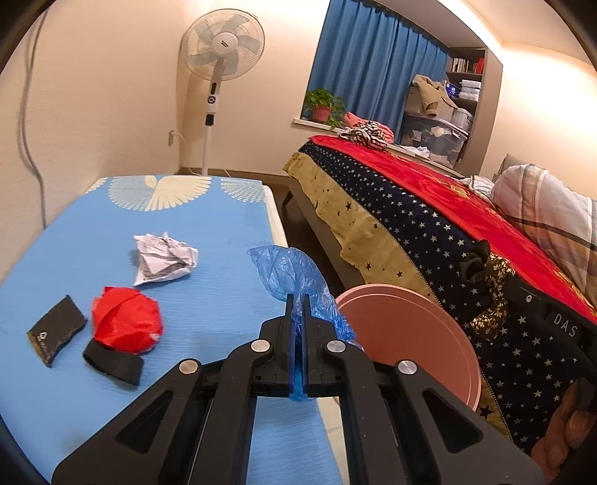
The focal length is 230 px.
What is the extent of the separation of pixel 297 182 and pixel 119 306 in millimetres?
1024

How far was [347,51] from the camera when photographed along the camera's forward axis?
162.5cm

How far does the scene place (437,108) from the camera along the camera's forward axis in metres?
1.692

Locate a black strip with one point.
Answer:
[113, 364]

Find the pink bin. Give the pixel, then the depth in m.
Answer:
[410,328], 0.338 m

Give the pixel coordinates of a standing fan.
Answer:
[220, 48]

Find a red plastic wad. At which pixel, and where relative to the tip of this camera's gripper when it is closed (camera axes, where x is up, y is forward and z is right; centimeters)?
(127,320), offset (-3.5, 2.7, -15.5)

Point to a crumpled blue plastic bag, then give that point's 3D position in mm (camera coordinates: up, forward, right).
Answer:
[287,272], at (-17, 138, -7)

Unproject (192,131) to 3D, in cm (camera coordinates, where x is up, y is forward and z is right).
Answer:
(73.6, 126.1, -69.3)

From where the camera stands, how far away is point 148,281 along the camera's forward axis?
22.8 cm

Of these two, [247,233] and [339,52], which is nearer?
[247,233]

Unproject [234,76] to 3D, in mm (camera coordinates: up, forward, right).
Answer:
(901, 963, -342)

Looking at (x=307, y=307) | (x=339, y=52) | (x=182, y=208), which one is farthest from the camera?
(x=339, y=52)

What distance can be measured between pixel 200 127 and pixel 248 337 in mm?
1479

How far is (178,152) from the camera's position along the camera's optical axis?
1280 mm

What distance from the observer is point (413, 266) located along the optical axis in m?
0.386

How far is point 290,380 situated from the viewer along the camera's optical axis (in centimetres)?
6.7

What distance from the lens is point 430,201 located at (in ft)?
1.255

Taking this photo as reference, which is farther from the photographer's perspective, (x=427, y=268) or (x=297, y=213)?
(x=297, y=213)

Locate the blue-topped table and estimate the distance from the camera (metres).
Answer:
[208,231], 0.352 metres

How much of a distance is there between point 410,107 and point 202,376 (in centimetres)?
270.2

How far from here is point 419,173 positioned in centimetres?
62.5

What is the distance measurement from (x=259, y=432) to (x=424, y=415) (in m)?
0.144
